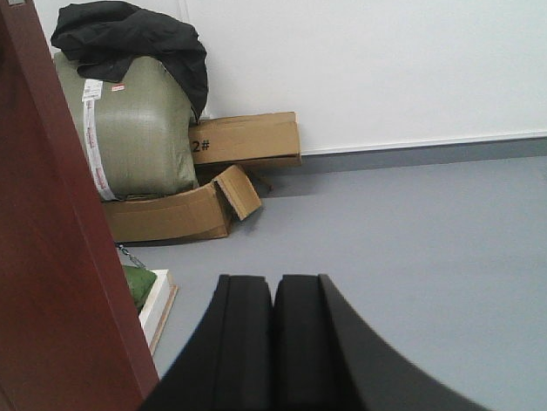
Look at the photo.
How far is the green sack at (135, 127) from where the picture was taken?
(A) 3.5 m
(B) 1.6 m
(C) 16.7 m
(D) 7.7 m
B
What is the depth value of the point at (465, 106)?
(A) 3.5 m
(B) 2.0 m
B
How far is the green sack at (135, 127) away from the point at (97, 247)?
(A) 1.9 m
(B) 1.3 m
B
how far away is the point at (286, 184) from the camera in this shot
(A) 1.4 m
(B) 2.2 m
(C) 0.9 m
(D) 3.4 m
B
Depth reading at the point at (457, 173)?
(A) 2.1 m
(B) 1.0 m
A
Along the viewing direction, how far away is the point at (411, 160)?
(A) 2.2 m
(B) 3.4 m
(C) 5.3 m
(D) 1.4 m
A
